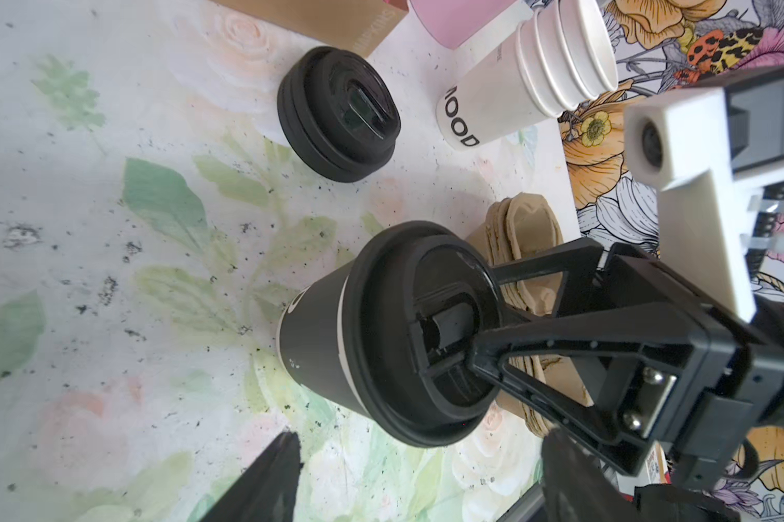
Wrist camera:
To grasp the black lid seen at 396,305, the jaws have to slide left.
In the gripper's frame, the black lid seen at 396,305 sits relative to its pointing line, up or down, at 1.7cm up.
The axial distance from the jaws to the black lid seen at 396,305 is 4.1cm.
